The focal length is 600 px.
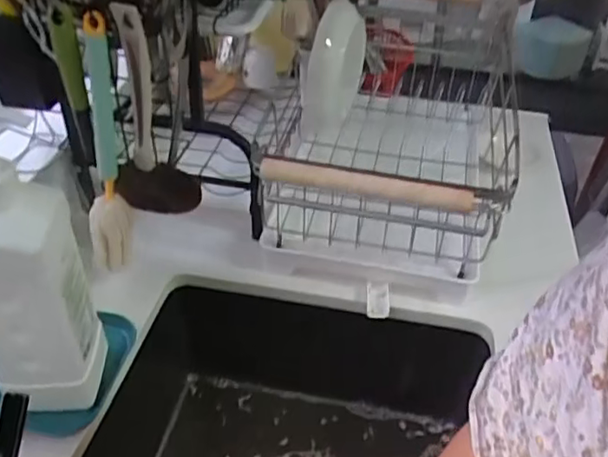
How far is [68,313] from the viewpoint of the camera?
0.48m

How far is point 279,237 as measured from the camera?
27.35 inches

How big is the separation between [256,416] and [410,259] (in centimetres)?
30.2

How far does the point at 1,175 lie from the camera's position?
1.377 feet

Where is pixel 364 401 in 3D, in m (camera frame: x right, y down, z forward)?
(0.080, 0.227, 0.783)

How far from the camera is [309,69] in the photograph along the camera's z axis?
0.73 m

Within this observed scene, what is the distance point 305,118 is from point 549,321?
625 mm

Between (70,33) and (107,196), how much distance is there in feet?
0.53

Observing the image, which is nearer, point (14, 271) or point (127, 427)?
point (14, 271)

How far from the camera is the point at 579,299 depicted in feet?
0.89

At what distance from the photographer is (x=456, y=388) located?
734 millimetres

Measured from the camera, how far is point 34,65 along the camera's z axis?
57.5cm

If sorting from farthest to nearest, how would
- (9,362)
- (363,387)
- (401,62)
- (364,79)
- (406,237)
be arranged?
(401,62), (364,79), (363,387), (406,237), (9,362)

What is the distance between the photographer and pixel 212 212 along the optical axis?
750mm

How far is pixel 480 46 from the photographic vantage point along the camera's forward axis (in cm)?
107.1

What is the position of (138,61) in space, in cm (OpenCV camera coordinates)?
(-15.2, -15.4, 55.3)

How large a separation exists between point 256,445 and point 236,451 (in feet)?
0.08

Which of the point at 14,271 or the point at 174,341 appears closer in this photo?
the point at 14,271

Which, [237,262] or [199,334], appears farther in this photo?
[199,334]

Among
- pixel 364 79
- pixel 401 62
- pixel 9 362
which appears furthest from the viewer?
pixel 401 62

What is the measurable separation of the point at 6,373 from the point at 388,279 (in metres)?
0.38

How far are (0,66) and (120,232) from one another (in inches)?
7.80

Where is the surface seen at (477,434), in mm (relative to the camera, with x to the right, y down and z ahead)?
(97, 115, 332)
